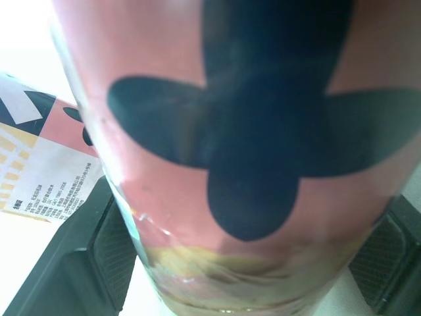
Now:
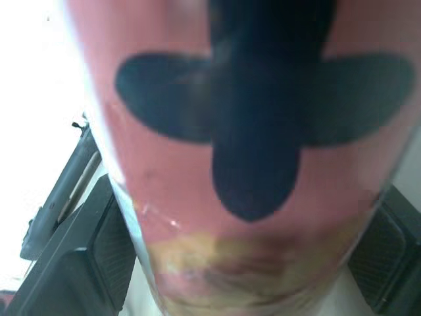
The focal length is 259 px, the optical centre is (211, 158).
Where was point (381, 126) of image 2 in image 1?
moved
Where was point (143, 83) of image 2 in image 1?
moved
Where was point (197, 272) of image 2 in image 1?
moved
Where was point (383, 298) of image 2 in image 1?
on the gripper
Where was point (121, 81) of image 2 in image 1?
moved
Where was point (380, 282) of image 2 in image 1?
on the gripper
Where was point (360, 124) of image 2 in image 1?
moved
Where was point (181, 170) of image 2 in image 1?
moved
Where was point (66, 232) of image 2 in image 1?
on the gripper
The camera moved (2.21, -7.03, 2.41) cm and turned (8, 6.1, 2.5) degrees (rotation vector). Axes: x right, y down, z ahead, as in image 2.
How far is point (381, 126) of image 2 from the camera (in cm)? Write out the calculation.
Same point in image 1: it moved, so can't triangulate
Depth by eye ≈ 4.7 cm
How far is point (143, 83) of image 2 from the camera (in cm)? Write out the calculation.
Same point in image 1: it moved, so can't triangulate
Depth by eye ≈ 4.3 cm
